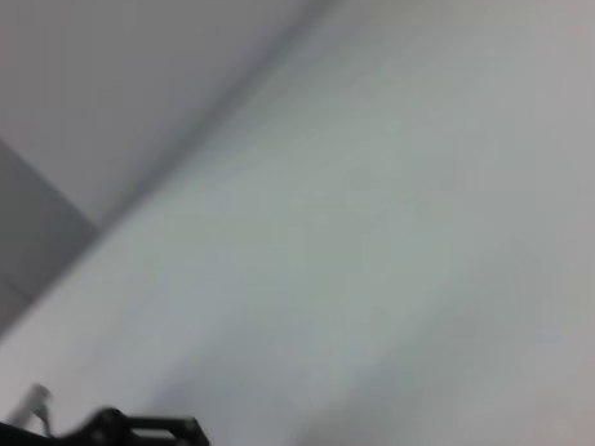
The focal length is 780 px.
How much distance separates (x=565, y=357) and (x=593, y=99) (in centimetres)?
17.5

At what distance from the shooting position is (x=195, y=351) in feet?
1.74

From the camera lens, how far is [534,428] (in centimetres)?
34.3

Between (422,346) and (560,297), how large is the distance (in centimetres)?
7.5

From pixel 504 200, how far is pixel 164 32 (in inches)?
15.80

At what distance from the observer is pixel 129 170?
0.76m

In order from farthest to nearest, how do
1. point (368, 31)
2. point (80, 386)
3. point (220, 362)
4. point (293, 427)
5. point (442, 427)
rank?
point (368, 31) → point (80, 386) → point (220, 362) → point (293, 427) → point (442, 427)

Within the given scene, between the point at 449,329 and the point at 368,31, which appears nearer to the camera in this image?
the point at 449,329

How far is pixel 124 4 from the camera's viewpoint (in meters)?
0.70

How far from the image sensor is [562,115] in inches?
18.36

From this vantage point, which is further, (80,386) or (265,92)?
(265,92)

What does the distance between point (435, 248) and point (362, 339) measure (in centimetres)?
7.0

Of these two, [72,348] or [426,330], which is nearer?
[426,330]

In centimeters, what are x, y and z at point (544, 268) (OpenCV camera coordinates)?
(12.5, 2.3, 39.9)

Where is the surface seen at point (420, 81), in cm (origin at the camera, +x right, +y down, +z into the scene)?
(9.0, -10.4, 58.3)

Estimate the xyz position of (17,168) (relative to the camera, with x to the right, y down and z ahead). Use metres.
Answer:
(-0.300, -0.059, 0.846)

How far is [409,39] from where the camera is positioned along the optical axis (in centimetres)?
63.4

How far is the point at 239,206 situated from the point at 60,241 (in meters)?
0.36

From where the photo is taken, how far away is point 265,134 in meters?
0.68

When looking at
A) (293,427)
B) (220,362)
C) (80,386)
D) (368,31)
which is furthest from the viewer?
(368,31)

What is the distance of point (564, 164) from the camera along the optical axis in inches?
17.28

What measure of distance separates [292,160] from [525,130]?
20.4 cm

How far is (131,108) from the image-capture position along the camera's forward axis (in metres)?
0.74
